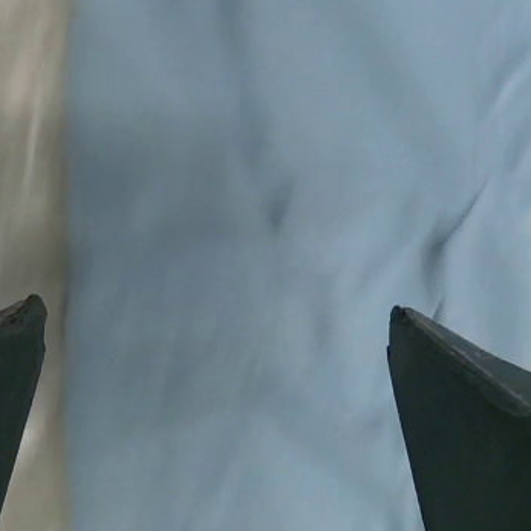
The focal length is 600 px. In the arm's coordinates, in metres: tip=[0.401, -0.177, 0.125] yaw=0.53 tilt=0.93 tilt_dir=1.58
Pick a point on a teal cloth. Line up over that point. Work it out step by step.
Teal cloth: at (323, 127)
Going straight down, the gripper lands at: (74, 263)
Error right in the image: about 0.124 m
Error up in the image: about 0.059 m
Image right, in the arm's axes = (cos(yaw), sin(yaw)) = (cos(0.53), sin(0.53)) = (0.863, 0.506)
Image up, in the arm's axes = (-sin(yaw), cos(yaw)) = (-0.506, 0.863)
Move = error right * image right + error up * image up = 0.124 * (0.863, 0.506) + 0.059 * (-0.506, 0.863) = (0.077, 0.114) m
Goal = tip + move = (0.401, -0.177) + (0.077, 0.114) = (0.478, -0.063) m
Length of the move = sqrt(0.077^2 + 0.114^2) = 0.138 m
Already lined up (within 0.02 m)? 0.138 >= 0.02, so no
